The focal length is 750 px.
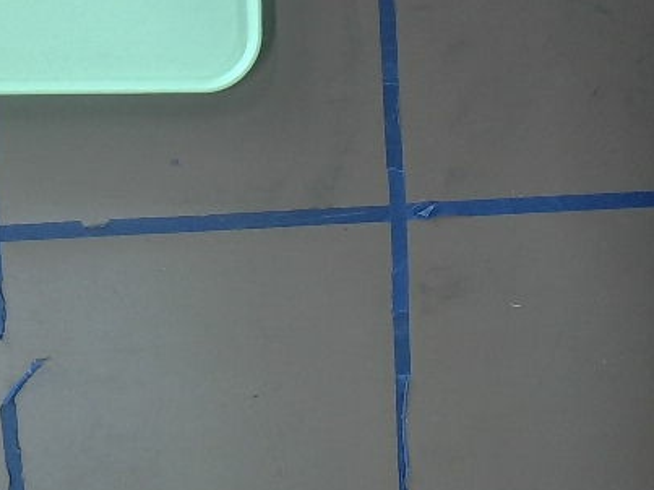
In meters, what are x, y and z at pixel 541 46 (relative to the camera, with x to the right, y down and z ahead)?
(0.128, -0.119, 0.457)

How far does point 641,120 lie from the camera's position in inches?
18.17

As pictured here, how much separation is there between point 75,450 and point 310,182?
0.726 ft

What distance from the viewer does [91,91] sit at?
44.4cm

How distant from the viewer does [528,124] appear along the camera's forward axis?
1.509 ft

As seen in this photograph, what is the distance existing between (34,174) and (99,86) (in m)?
0.07

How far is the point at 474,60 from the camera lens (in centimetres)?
45.6

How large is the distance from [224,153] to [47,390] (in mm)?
181

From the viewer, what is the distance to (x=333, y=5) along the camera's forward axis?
0.45 meters

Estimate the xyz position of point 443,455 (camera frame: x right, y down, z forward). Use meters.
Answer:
(0.075, 0.135, 0.474)

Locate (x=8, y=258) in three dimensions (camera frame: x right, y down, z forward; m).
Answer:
(-0.190, 0.009, 0.457)

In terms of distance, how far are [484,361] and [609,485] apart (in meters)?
0.12

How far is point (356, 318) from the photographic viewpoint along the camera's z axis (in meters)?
0.47

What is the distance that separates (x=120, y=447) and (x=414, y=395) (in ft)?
0.61

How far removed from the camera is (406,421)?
0.47 m

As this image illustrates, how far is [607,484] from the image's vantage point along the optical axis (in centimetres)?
47.8

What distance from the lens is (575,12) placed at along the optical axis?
45.6 cm

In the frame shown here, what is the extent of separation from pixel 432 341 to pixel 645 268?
0.14 m
